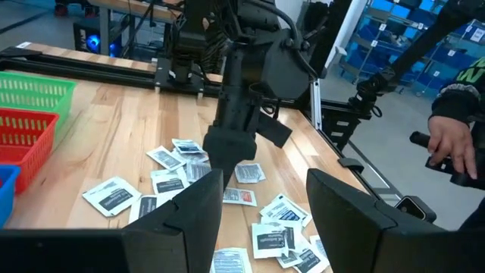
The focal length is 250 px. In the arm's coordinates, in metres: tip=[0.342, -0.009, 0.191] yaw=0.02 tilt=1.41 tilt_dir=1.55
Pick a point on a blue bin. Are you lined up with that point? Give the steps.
Blue bin: pixel (12, 169)
Going straight down, the gripper lands: below the image
Gap right in the image: about -0.231 m
Gap up in the image: about 0.118 m
Image right, in the arm's axes = (cos(yaw), sin(yaw)) = (cos(0.02), sin(0.02)) = (1.000, 0.020)
Image up, in the arm's axes = (-sin(yaw), cos(yaw)) = (-0.020, 1.000)
Move = gap right * image right + gap up * image up = -0.231 * (1.000, 0.020) + 0.118 * (-0.020, 1.000) = (-0.233, 0.113) m
Target = tip + move = (0.342, -0.009) + (-0.233, 0.113) = (0.109, 0.104) m
Length of the move = sqrt((-0.233)^2 + 0.113^2) = 0.259 m
Lined up (within 0.02 m)? 0.259 >= 0.02, so no
